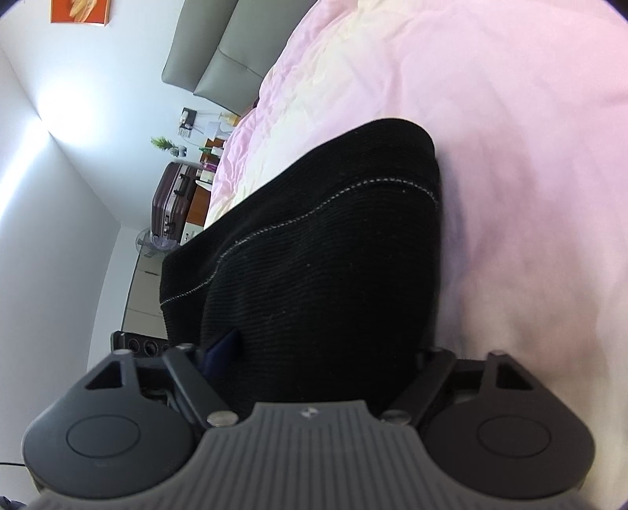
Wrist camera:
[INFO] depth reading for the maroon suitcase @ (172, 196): 1.82 m
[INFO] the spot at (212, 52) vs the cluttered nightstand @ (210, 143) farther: the cluttered nightstand @ (210, 143)
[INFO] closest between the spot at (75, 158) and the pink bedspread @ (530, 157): the pink bedspread @ (530, 157)
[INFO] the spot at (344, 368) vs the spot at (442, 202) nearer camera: the spot at (344, 368)
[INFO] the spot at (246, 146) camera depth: 0.77 m
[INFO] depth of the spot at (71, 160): 1.84 m
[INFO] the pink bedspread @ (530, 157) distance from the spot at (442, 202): 0.05 m
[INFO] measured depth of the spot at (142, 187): 2.24 m
